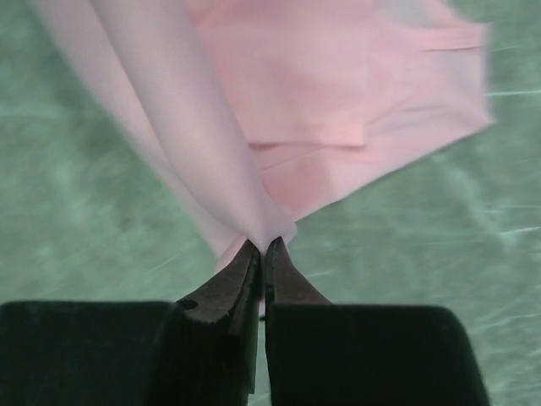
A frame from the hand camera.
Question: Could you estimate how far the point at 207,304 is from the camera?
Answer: approx. 7.5 cm

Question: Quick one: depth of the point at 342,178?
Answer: approx. 26.2 cm

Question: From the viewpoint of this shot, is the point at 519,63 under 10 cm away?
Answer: no

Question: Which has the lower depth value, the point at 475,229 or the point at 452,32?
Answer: the point at 452,32

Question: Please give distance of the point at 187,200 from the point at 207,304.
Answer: approx. 19.7 cm

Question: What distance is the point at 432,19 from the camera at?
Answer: approx. 23.0 cm

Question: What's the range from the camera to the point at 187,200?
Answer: approx. 26.2 cm

